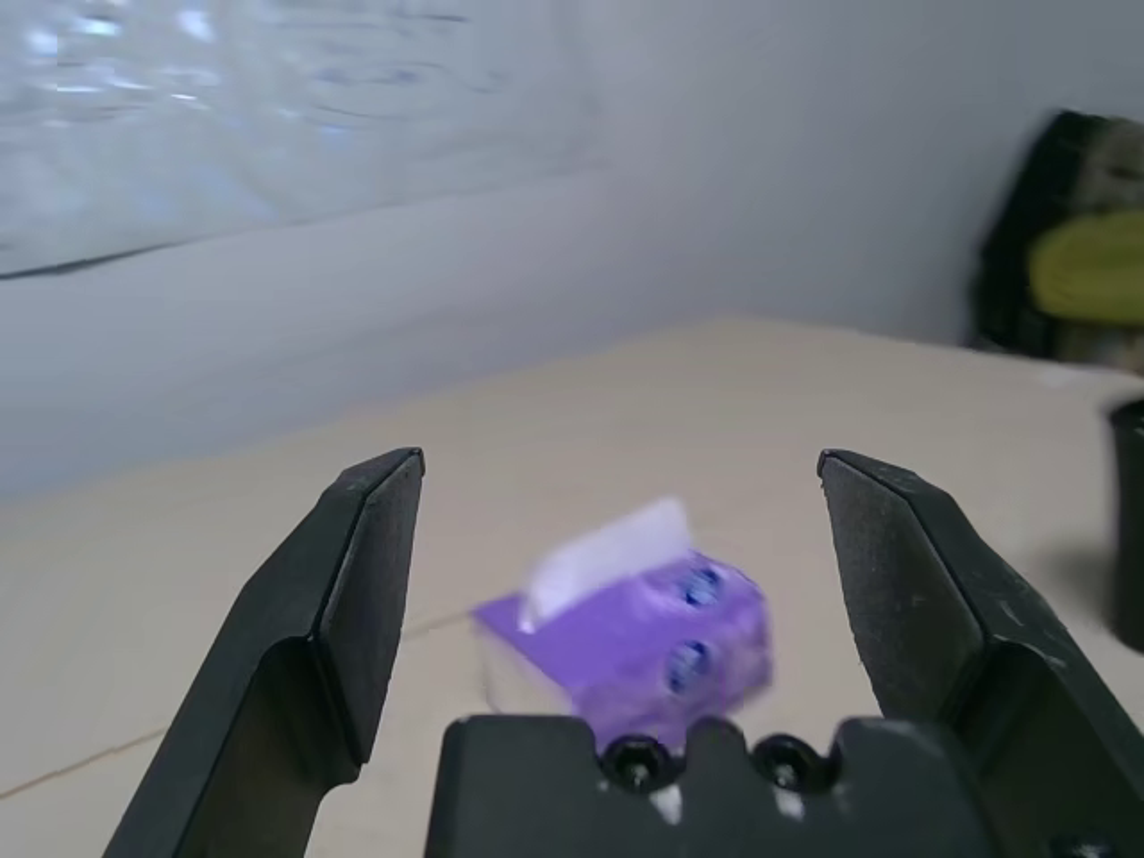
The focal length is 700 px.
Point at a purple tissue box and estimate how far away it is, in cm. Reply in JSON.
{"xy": [665, 647], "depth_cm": 31.1}
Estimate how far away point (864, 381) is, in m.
0.77
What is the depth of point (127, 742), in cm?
38.8
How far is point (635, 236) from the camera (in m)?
1.54
